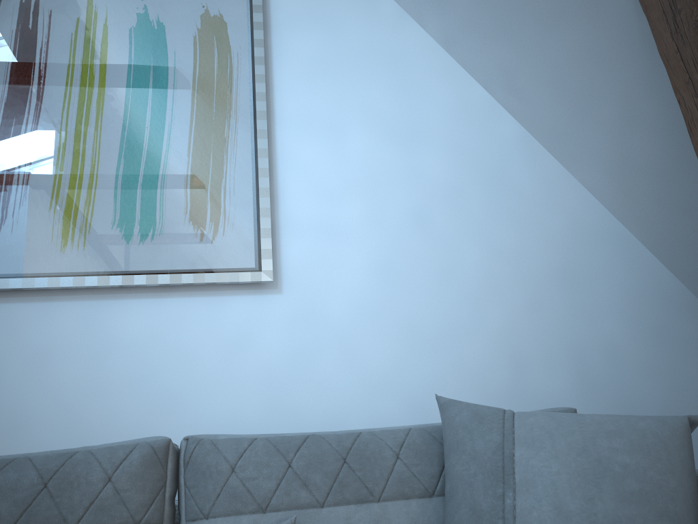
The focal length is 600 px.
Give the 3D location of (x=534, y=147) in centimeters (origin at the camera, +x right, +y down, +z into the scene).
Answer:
(71, -44, 232)

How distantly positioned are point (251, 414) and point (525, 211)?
1.22m

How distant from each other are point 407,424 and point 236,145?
110 cm

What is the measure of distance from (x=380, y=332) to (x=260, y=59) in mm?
1067

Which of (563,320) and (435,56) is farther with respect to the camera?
(435,56)

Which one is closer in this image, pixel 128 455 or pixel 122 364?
pixel 128 455

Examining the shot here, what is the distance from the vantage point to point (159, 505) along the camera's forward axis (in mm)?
1215

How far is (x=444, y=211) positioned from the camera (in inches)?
86.1

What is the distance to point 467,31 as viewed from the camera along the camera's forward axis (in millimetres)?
2205

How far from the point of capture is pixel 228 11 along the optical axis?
2210 millimetres

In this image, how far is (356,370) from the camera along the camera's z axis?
6.50ft

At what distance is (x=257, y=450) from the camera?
1288 millimetres

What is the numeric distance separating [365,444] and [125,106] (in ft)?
4.64

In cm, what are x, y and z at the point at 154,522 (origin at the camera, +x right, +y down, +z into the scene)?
(-38, 51, 119)

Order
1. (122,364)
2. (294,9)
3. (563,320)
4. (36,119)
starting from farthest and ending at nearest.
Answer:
(294,9)
(563,320)
(36,119)
(122,364)

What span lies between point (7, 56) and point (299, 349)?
4.53ft

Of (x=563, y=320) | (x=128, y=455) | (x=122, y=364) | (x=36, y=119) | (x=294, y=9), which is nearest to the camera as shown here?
(x=128, y=455)

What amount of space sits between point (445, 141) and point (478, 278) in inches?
21.0

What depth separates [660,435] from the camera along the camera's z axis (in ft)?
3.67

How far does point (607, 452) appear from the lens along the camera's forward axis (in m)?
1.10

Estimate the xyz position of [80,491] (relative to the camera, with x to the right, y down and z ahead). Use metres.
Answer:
(-0.52, 0.45, 1.17)

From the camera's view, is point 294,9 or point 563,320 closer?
point 563,320

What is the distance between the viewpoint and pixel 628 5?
1682mm
